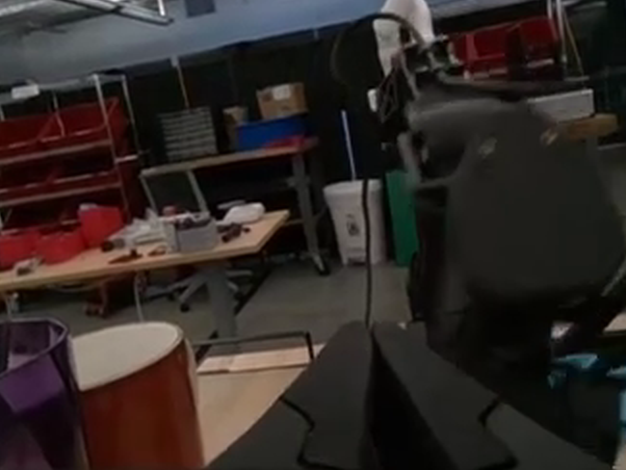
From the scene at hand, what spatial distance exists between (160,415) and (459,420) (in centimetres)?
26.7

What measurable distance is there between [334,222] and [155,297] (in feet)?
4.302

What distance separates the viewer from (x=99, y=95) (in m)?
4.921

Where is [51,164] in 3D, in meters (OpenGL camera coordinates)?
(-2.032, 0.543, -4.865)

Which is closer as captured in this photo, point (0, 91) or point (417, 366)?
point (417, 366)

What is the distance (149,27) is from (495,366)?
5.483m

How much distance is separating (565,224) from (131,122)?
200.99 inches

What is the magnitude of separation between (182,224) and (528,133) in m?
2.264

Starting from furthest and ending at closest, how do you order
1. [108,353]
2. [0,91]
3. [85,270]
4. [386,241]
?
[0,91]
[386,241]
[85,270]
[108,353]

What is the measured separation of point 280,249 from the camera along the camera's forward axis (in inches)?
173.17

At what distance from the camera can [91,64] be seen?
5.268 meters

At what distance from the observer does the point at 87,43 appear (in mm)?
5277

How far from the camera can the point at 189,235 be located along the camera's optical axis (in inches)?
93.74

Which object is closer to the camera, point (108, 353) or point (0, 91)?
point (108, 353)

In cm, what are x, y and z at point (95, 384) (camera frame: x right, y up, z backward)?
(-10.4, -7.2, -29.8)

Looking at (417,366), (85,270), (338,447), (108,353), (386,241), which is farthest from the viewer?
(386,241)

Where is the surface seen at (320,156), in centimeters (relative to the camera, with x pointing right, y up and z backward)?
(5.6, 57.8, -465.8)

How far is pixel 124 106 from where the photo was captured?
497.9 centimetres

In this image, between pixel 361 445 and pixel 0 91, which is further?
pixel 0 91

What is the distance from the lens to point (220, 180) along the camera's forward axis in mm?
4518

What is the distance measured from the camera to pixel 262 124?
448.6 cm

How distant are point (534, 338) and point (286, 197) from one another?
165.30 inches

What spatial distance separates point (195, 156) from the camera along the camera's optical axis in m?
4.614
